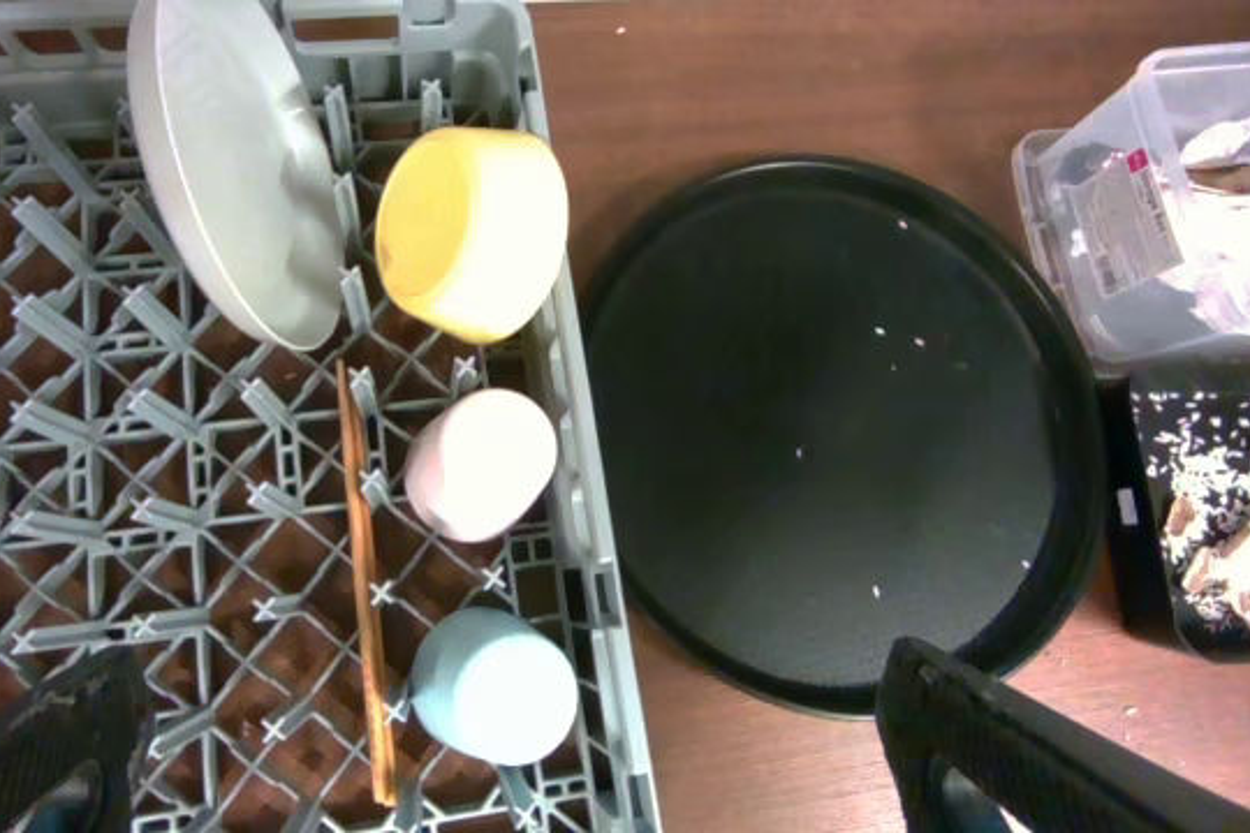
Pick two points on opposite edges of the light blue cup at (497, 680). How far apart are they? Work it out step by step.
Actual span ≈ 6.2 cm
Edge pixels: (462, 752), (527, 623)
Apparent span = √((527 − 462)² + (752 − 623)²) = 144 px
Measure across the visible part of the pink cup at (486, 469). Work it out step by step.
Actual span ≈ 6.3 cm
Edge pixels: (436, 418), (527, 510)
Apparent span = √((527 − 436)² + (510 − 418)²) = 129 px
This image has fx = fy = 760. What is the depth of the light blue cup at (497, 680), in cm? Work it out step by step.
Depth = focal length × actual span / apparent span = 760 × 6.2 / 144 = 32.7 cm
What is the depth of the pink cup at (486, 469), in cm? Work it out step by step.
Depth = focal length × actual span / apparent span = 760 × 6.3 / 129 = 37.1 cm
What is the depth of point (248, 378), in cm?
44.8
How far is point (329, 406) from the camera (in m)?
0.447
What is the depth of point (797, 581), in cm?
46.4
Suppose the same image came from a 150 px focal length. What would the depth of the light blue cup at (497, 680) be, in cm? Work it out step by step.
Depth = focal length × actual span / apparent span = 150 × 6.2 / 144 = 6.5 cm
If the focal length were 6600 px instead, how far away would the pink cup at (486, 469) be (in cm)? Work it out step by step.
Depth = focal length × actual span / apparent span = 6600 × 6.3 / 129 = 322.3 cm
